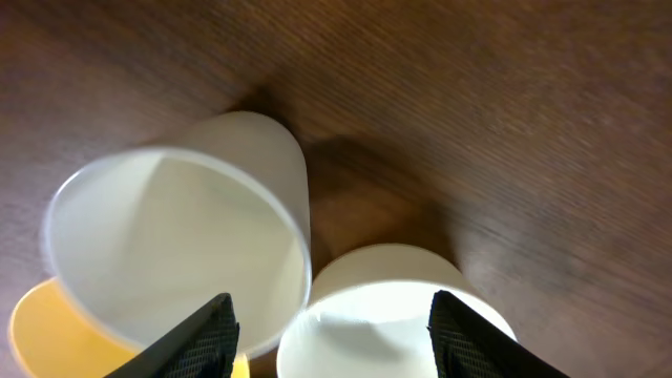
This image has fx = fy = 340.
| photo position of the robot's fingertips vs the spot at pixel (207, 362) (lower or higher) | higher |
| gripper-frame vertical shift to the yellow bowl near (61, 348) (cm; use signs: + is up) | -9 |
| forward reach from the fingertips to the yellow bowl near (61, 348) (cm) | 6 |
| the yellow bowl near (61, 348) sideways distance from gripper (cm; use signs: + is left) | 15 |
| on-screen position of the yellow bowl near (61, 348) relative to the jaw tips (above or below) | below |
